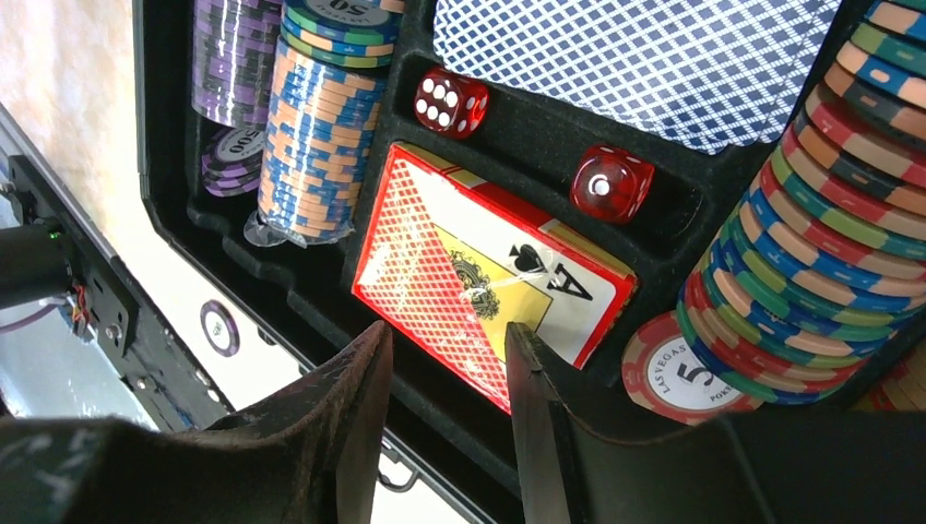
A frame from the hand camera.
How far ahead, along the approach direction, is the red die at (451, 97) from the gripper fingers, in inches? Just the number.
2.0
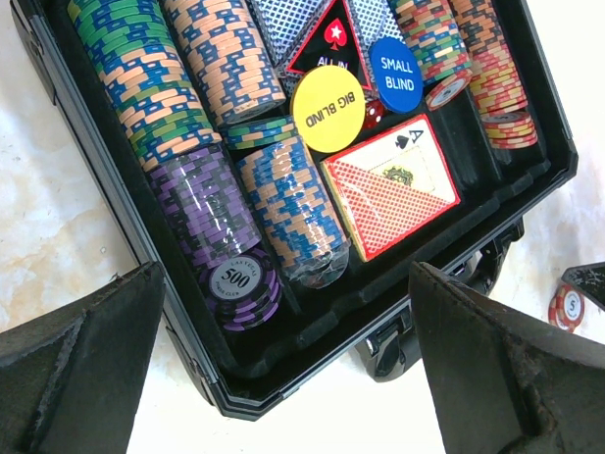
How far ahead, along the approach direction, is the blue button at (398, 76) from the gripper fingers, in inches? Just the number.
6.3
